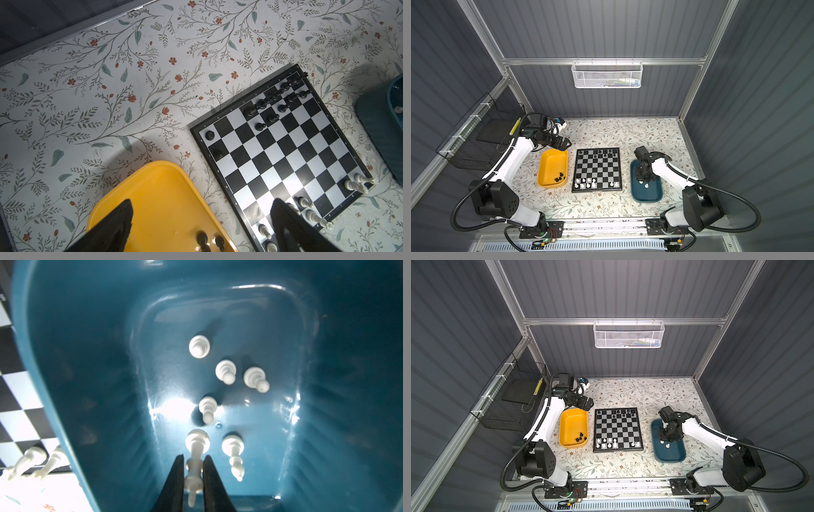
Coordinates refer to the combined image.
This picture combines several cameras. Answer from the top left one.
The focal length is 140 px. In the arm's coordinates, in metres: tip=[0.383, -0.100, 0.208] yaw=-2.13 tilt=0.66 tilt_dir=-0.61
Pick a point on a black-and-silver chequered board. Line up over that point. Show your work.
Black-and-silver chequered board: pixel (283, 152)
Where the gripper would land: (196, 171)
Gap right in the image: about 0.176 m
Gap up in the image: about 0.036 m
Image right, in the arm's axes = (cos(yaw), sin(yaw)) = (cos(-2.13), sin(-2.13)) = (-0.531, -0.848)
Image up, in the arm's axes = (-sin(yaw), cos(yaw)) = (0.848, -0.531)
Move = gap right * image right + gap up * image up = 0.176 * (-0.531, -0.848) + 0.036 * (0.848, -0.531) = (-0.063, -0.168) m
Goal = tip + move = (0.383, -0.100) + (-0.063, -0.168) = (0.320, -0.268) m
Length of the move = sqrt((-0.063)^2 + (-0.168)^2) = 0.179 m
Already lined up (within 0.02 m)? 0.179 >= 0.02, so no
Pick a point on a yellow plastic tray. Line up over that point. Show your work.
Yellow plastic tray: pixel (163, 196)
Where the gripper would land: (196, 171)
Gap right in the image: about -0.062 m
Gap up in the image: about -0.040 m
Image right, in the arm's axes = (cos(yaw), sin(yaw)) = (cos(-2.13), sin(-2.13)) = (-0.531, -0.848)
Image up, in the arm's axes = (-sin(yaw), cos(yaw)) = (0.848, -0.531)
Move = gap right * image right + gap up * image up = -0.062 * (-0.531, -0.848) + (-0.040) * (0.848, -0.531) = (-0.001, 0.074) m
Goal = tip + move = (0.383, -0.100) + (-0.001, 0.074) = (0.382, -0.026) m
Length of the move = sqrt((-0.001)^2 + 0.074^2) = 0.074 m
Already lined up (within 0.02 m)? 0.074 >= 0.02, so no
